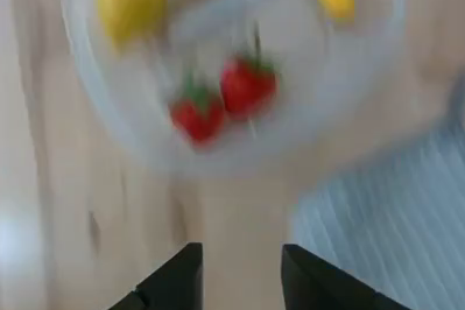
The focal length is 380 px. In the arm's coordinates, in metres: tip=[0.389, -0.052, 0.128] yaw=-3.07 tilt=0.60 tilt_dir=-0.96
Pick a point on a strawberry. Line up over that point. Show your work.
Strawberry: at (196, 110)
Where the gripper would land: (299, 256)
Error right in the picture ≈ -0.057 m
Error up in the picture ≈ 0.094 m
Picture right, in the arm's axes = (cos(yaw), sin(yaw)) = (cos(-3.07), sin(-3.07)) = (-0.997, -0.072)
Picture up, in the arm's axes = (-sin(yaw), cos(yaw)) = (0.072, -0.997)
Move = error right × picture right + error up × picture up = -0.057 × (-0.997, -0.072) + 0.094 × (0.072, -0.997) = (0.064, -0.090) m
Goal = tip + move = (0.389, -0.052) + (0.064, -0.090) = (0.453, -0.142) m
Length of the move = √(0.064² + (-0.090)²) = 0.110 m
Lined up before moving (within 0.02 m)? 0.110 ≥ 0.02, so no
